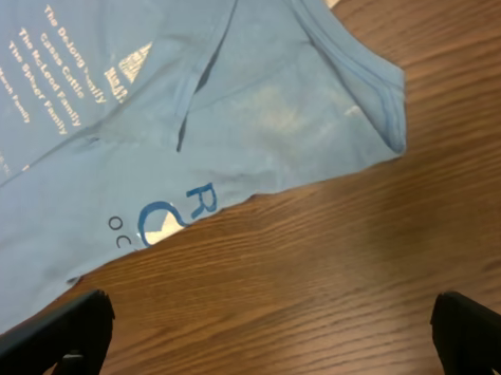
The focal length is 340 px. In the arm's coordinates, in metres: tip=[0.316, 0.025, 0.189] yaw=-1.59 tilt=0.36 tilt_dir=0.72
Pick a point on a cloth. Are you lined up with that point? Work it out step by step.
Cloth: pixel (238, 105)
Spot straight below the gripper: (332, 187)
Gap right in the image ≈ -0.081 m
Gap up in the image ≈ 0.067 m
Image right, in the arm's axes = (cos(yaw), sin(yaw)) = (cos(-1.59), sin(-1.59)) = (-0.019, -1.000)
Image up, in the arm's axes = (-sin(yaw), cos(yaw)) = (1.000, -0.019)
Move = gap right * image right + gap up * image up = -0.081 * (-0.019, -1.000) + 0.067 * (1.000, -0.019) = (0.069, 0.080) m
New position = tip + move = (0.316, 0.025) + (0.069, 0.080) = (0.385, 0.105) m
Distance to move = sqrt(0.069^2 + 0.080^2) = 0.106 m
Lined up (within 0.02 m)? 0.106 >= 0.02, so no
